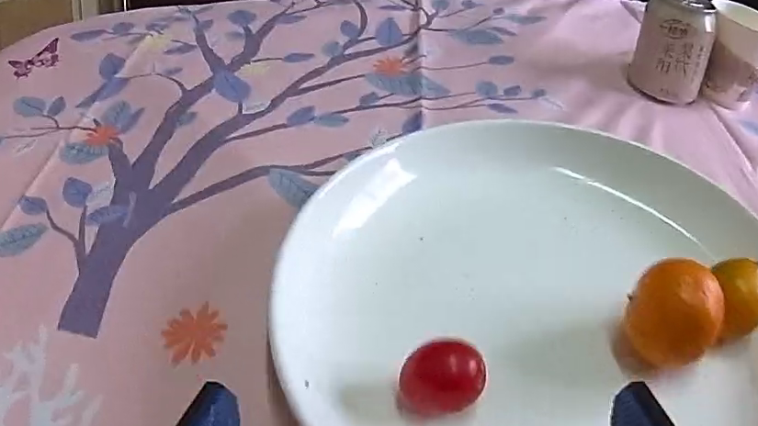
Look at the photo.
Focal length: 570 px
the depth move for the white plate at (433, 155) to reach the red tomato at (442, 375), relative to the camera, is closer
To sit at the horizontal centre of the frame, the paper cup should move left.
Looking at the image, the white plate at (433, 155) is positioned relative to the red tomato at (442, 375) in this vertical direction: up.
